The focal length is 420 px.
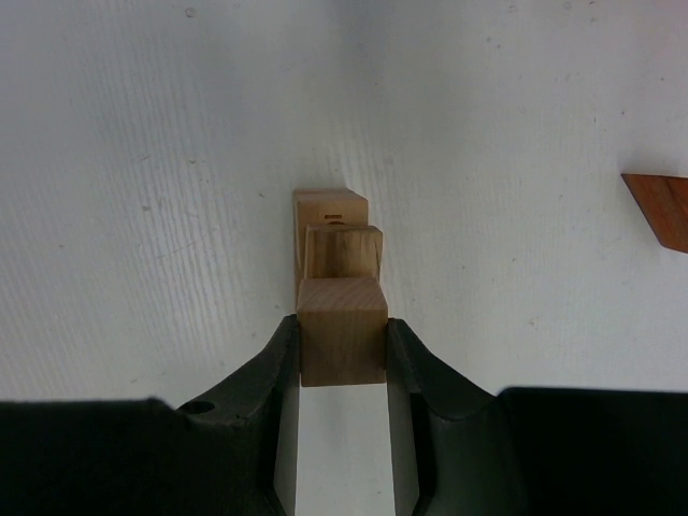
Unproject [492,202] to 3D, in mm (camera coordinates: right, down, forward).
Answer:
(78, -35, 236)

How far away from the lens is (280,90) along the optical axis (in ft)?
0.67

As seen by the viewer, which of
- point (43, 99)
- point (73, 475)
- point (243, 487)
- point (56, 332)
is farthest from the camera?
point (56, 332)

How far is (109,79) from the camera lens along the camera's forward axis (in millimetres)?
189

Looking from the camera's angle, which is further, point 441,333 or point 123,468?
point 441,333

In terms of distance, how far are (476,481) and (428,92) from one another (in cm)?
20.3

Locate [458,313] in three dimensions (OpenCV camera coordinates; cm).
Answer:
(6.2, 2.9, 24.9)

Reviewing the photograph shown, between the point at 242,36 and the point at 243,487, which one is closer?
the point at 243,487

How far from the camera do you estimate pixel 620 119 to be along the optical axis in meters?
0.24

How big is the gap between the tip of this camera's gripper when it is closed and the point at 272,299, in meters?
0.09

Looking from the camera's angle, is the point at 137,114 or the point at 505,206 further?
the point at 505,206

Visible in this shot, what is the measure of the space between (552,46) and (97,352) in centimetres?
28.7

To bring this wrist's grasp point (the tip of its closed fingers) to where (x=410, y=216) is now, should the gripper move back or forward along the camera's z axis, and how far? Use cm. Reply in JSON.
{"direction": "forward", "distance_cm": 8.0}

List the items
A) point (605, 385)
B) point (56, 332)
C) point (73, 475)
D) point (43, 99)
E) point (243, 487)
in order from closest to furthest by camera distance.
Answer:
point (73, 475) < point (243, 487) < point (43, 99) < point (56, 332) < point (605, 385)

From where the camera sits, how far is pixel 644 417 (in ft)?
0.11

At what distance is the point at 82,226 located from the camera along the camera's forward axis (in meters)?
0.20

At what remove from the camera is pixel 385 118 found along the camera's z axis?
21.5cm

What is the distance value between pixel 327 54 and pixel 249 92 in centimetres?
4.2

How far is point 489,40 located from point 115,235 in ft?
0.69

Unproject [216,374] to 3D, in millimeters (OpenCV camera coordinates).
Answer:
(-75, 61, 233)

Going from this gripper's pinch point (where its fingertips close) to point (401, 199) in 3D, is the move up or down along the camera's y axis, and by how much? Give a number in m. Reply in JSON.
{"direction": "up", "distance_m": 0.053}

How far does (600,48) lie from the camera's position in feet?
0.73

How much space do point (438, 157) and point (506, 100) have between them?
4.7 centimetres

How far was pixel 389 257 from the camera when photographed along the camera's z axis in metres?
0.23

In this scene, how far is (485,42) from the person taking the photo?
213 millimetres

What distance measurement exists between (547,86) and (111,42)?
0.707ft

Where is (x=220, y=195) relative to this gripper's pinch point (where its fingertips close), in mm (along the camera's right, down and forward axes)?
(-64, -53, 61)
